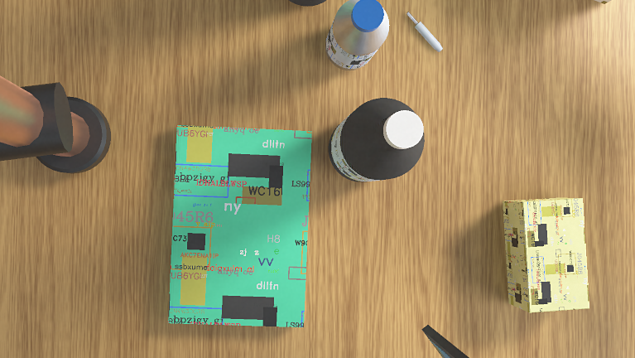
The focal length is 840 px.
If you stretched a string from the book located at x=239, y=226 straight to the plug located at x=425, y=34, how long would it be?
306 mm
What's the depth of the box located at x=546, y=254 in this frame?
899 mm
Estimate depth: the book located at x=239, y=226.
928 mm
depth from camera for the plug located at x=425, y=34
964 mm
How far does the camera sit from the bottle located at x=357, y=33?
816 mm
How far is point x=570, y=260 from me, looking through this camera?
901 mm
